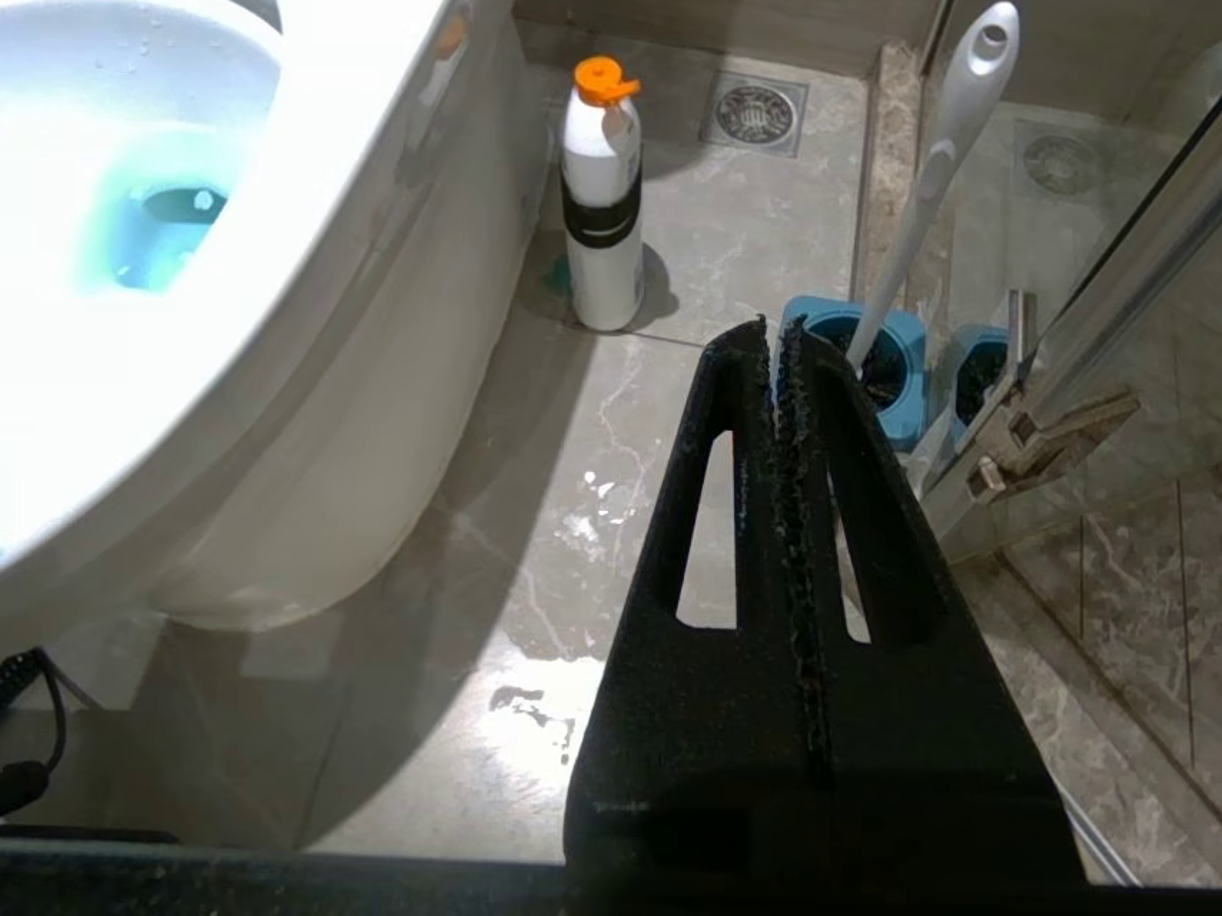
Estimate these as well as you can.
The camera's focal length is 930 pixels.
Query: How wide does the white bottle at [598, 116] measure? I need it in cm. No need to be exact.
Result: I'd estimate 6 centimetres.
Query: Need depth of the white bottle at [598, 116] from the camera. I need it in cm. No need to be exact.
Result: Looks like 61 centimetres.
